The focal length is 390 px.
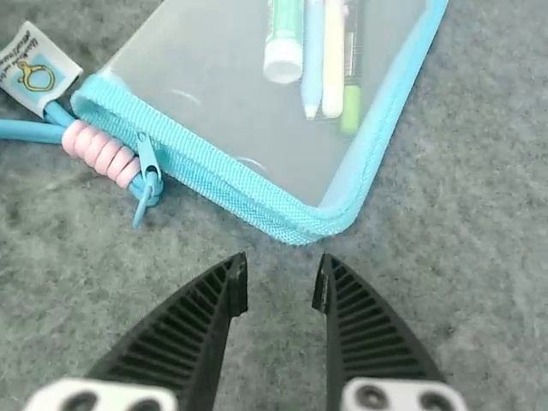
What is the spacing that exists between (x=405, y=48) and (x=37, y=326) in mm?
231

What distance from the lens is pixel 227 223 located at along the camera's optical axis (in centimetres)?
17.7

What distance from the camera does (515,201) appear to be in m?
0.23

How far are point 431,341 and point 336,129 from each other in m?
0.12

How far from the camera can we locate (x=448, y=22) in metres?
0.26

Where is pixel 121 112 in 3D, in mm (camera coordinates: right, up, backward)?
(-64, 37, -154)

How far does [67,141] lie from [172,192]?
0.151 feet

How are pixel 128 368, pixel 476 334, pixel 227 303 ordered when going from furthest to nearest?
pixel 476 334 → pixel 227 303 → pixel 128 368

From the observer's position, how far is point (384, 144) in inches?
7.78

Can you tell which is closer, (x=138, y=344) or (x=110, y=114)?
(x=138, y=344)

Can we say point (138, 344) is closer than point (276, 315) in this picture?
Yes

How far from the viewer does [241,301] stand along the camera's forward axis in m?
0.12

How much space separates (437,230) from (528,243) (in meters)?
0.06

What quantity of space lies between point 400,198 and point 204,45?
0.427ft

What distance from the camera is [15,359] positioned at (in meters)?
0.14

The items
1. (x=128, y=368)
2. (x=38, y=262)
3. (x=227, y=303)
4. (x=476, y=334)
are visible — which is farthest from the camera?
(x=476, y=334)

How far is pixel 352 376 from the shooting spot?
8.1 cm

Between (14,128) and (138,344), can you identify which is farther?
(14,128)

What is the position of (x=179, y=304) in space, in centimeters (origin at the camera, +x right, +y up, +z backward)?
(-2.7, -2.6, -10.3)

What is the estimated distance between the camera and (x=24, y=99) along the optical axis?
16.2 cm

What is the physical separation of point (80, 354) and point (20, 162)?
8.2cm

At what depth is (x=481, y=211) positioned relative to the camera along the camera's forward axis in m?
0.22

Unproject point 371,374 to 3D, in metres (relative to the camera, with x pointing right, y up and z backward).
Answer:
(0.019, -0.036, -0.082)
